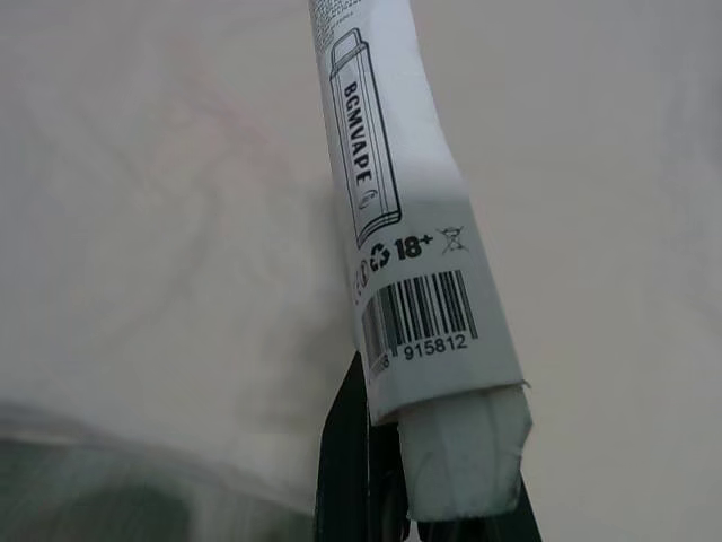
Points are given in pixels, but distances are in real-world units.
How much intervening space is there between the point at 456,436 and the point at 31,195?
40.8 centimetres

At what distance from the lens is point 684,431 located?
27.1 centimetres

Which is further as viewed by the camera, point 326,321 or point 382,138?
point 326,321

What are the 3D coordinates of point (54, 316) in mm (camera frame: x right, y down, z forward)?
(-212, 37, 316)

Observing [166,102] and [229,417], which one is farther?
[166,102]

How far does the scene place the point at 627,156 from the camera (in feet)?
1.155

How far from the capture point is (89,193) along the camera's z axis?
0.355 metres

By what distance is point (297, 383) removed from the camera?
11.42 inches

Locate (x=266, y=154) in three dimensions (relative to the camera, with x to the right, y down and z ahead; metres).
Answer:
(-0.074, -0.087, 0.362)

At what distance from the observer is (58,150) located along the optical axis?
37.4 cm

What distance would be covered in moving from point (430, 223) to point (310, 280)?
24.9 centimetres

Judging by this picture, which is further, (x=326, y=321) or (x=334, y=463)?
(x=326, y=321)

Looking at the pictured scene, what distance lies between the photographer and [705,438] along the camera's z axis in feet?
0.883

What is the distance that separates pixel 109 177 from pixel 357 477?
1.204 ft

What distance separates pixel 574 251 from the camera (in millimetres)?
321

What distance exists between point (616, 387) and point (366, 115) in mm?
272

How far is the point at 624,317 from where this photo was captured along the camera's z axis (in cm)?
30.1

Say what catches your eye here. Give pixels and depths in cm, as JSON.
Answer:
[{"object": "long white vape box", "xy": [397, 213], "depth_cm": 7.4}]
